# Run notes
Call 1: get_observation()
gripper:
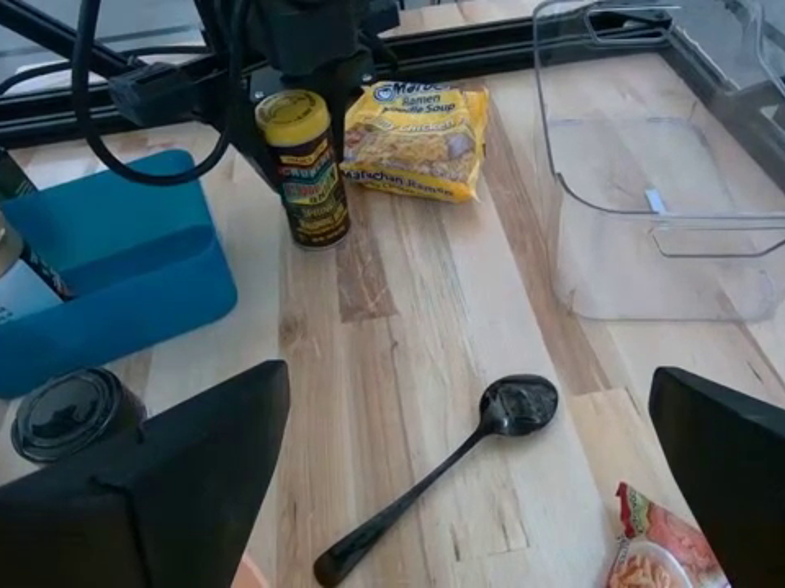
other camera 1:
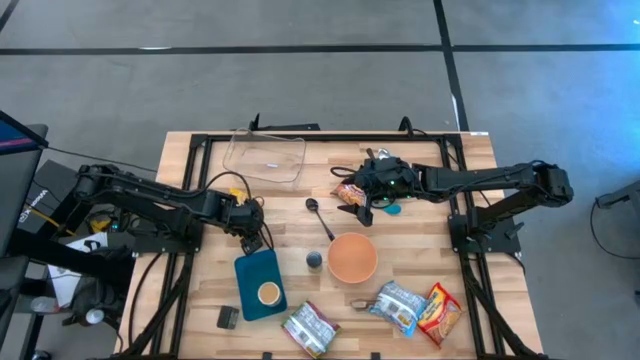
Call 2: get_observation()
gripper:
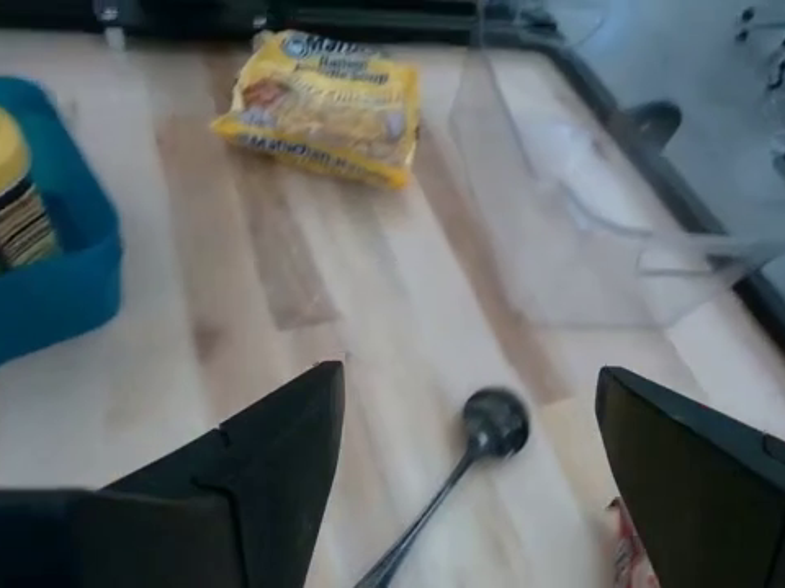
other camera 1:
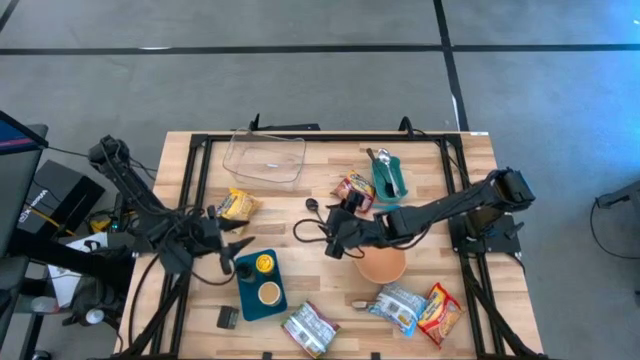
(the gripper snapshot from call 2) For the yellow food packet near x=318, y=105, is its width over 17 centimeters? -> no
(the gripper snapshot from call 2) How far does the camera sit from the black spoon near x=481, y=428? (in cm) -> Depth: 28.7 centimeters.
